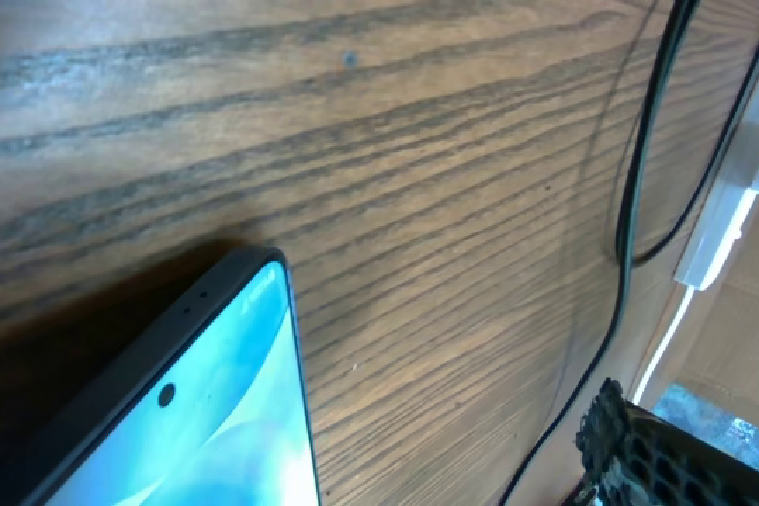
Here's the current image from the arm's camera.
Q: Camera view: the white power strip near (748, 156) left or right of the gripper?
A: Right
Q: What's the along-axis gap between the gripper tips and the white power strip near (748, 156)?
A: 28.8 cm
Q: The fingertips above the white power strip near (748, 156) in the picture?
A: No
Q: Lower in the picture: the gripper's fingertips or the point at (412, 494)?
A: The point at (412, 494)
